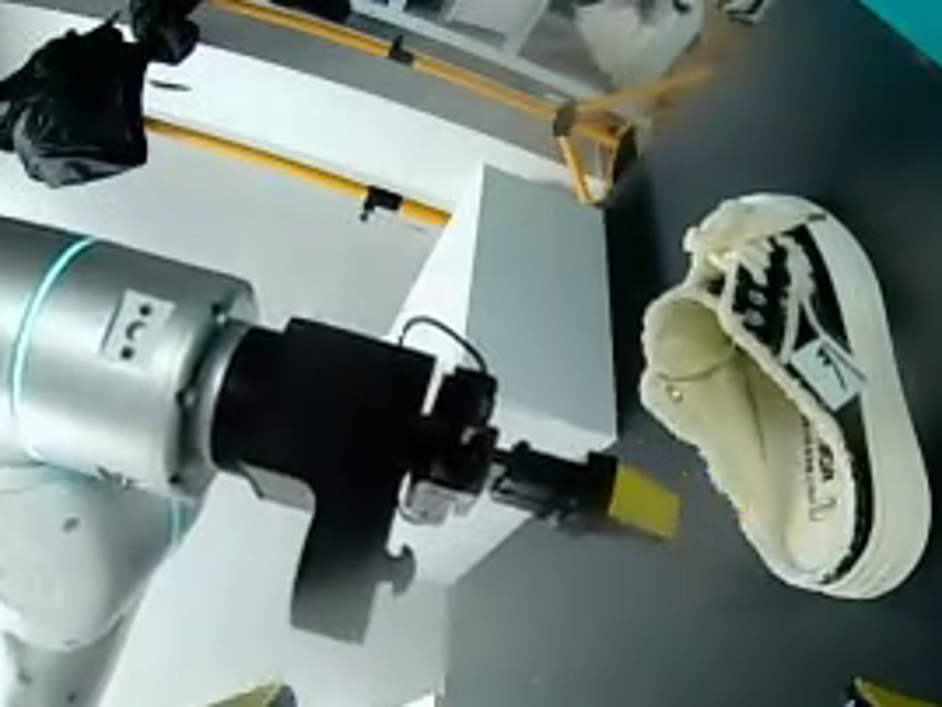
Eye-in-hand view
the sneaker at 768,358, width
~117mm
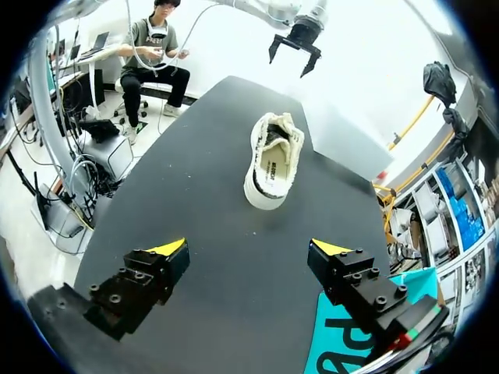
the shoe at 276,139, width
~83mm
